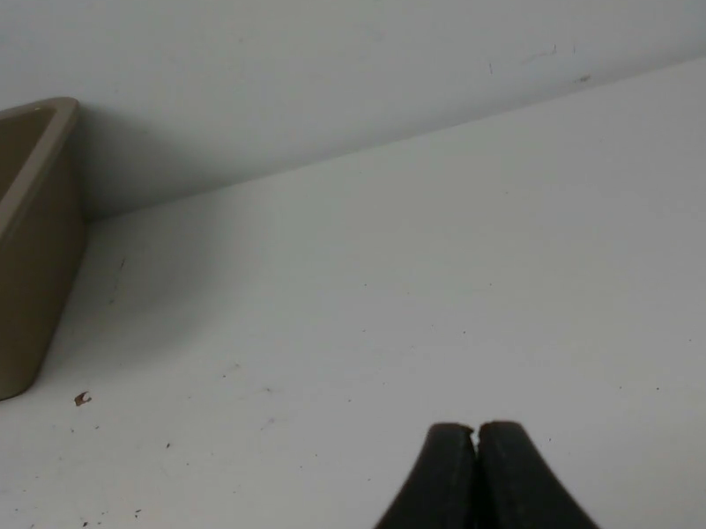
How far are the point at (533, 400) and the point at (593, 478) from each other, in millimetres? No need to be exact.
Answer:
50 mm
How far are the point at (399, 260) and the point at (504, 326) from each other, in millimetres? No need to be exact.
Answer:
92 mm
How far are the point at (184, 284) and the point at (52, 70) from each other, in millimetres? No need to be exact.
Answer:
175 mm
